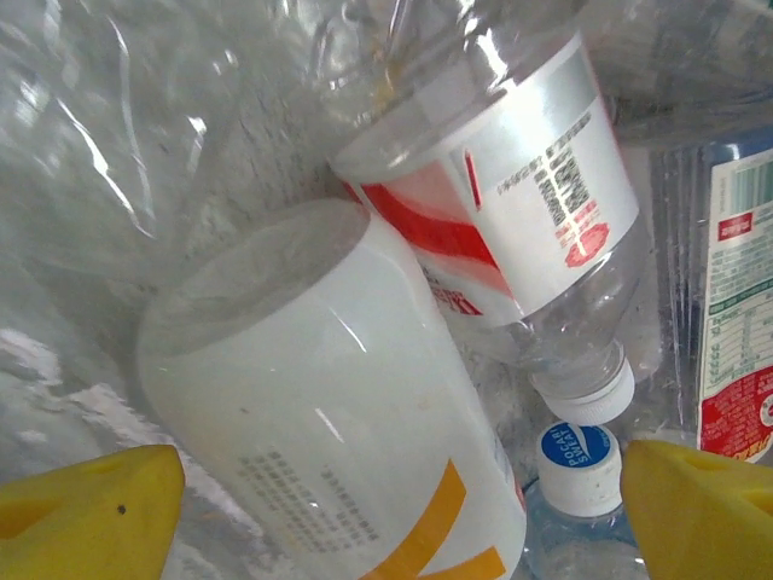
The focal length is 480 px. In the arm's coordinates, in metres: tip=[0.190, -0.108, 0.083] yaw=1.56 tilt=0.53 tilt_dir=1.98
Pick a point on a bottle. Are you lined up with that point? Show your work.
Bottle: pixel (302, 365)
Where the gripper would land: (393, 462)
Gap right in the image ≈ -0.016 m
Gap up in the image ≈ 0.023 m
Image right, in the arm's axes = (cos(yaw), sin(yaw)) = (cos(1.56), sin(1.56)) = (0.011, 1.000)
Image up, in the arm's axes = (-sin(yaw), cos(yaw)) = (-1.000, 0.011)
Move = gap right × image right + gap up × image up = -0.016 × (0.011, 1.000) + 0.023 × (-1.000, 0.011) = (-0.023, -0.016) m
Goal = tip + move = (0.190, -0.108) + (-0.023, -0.016) = (0.167, -0.124) m
Distance to move = √((-0.023)² + (-0.016)²) = 0.028 m
Lined up (within 0.02 m)? 0.028 ≥ 0.02, so no
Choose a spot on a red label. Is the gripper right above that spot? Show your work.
Red label: pixel (737, 226)
Where the gripper would land: (393, 462)
Gap right in the image ≈ 0.121 m
Gap up in the image ≈ 0.040 m
Image right, in the arm's axes = (cos(yaw), sin(yaw)) = (cos(1.56), sin(1.56)) = (0.011, 1.000)
Image up, in the arm's axes = (-sin(yaw), cos(yaw)) = (-1.000, 0.011)
Move = gap right × image right + gap up × image up = 0.121 × (0.011, 1.000) + 0.040 × (-1.000, 0.011) = (-0.039, 0.121) m
Goal = tip + move = (0.190, -0.108) + (-0.039, 0.121) = (0.151, 0.013) m
Distance to move = √((-0.039)² + 0.121²) = 0.127 m
Lined up (within 0.02 m)? 0.127 ≥ 0.02, so no
